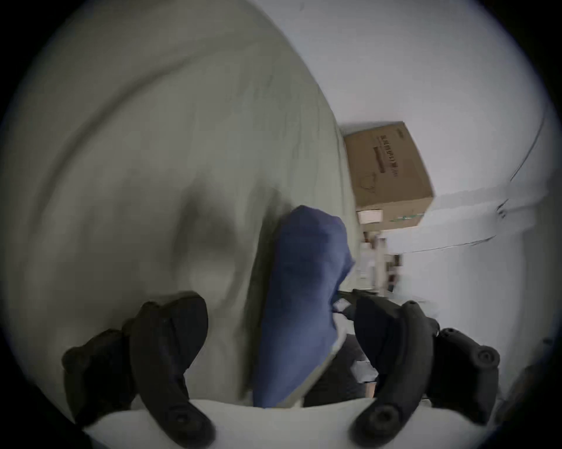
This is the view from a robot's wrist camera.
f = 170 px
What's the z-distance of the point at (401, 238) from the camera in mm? approx. 2441 millimetres
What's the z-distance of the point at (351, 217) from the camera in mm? approx. 675 millimetres
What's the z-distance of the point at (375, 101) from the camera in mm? approx. 730 millimetres
